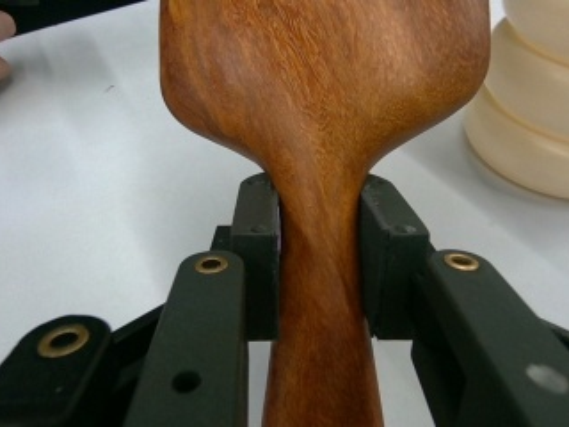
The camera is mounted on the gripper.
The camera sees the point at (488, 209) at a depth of 19.5 centimeters.
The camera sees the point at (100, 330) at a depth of 6.1 centimeters.
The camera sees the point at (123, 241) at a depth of 19.7 centimeters.
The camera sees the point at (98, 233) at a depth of 20.1 centimeters.
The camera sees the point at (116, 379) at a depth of 6.3 centimeters.
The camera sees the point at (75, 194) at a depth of 22.2 centimeters.
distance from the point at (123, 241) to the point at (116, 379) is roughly 14.5 centimeters
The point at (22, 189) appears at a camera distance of 22.9 centimeters.
